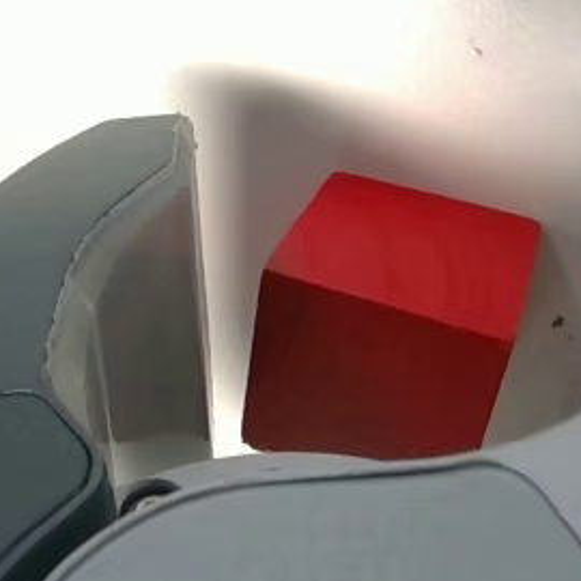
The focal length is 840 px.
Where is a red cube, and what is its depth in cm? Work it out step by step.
Pixel: (392, 287)
Edges: (259, 300), (506, 360)
Size in the image = sqrt((506 - 259)**2 + (360 - 300)**2) = 254 px
Actual size ~ 3.9 cm
Depth = focal length * actual size / size in the image = 840 * 3.9 / 254 = 12.9 cm
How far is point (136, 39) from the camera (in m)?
0.17
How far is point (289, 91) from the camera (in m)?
0.16
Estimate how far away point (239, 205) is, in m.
0.18
